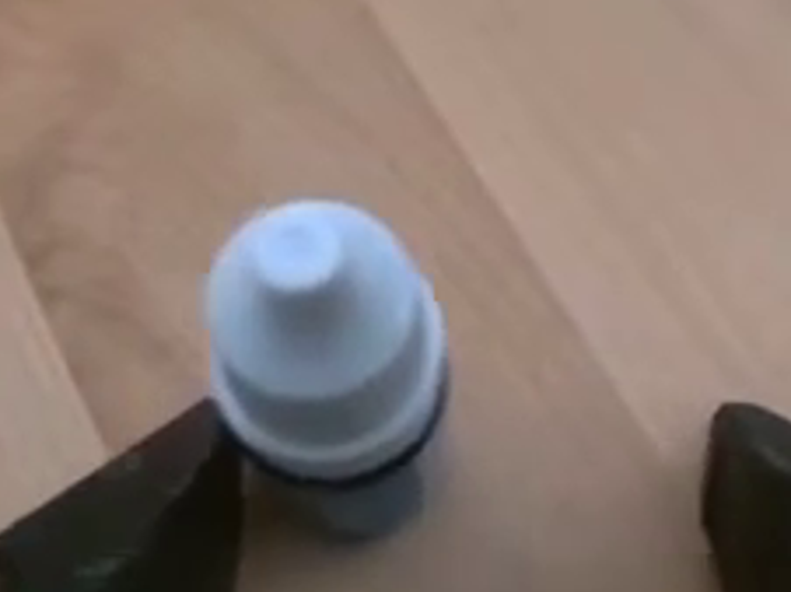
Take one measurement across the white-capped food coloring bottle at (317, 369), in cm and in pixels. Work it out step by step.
Physical span ≈ 1.8 cm
Edges: (211, 369), (446, 369)
Span in pixels = 446 - 211 = 235 px
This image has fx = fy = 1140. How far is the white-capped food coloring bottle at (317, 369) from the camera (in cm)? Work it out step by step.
Distance from the camera = focal length × physical span / span in pixels = 1140 × 1.8 / 235 = 8.7 cm
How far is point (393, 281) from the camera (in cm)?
8.2
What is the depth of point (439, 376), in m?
0.092
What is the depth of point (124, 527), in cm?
7.6
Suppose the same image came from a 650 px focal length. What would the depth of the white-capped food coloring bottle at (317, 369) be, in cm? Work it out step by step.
Distance from the camera = focal length × physical span / span in pixels = 650 × 1.8 / 235 = 5.0 cm
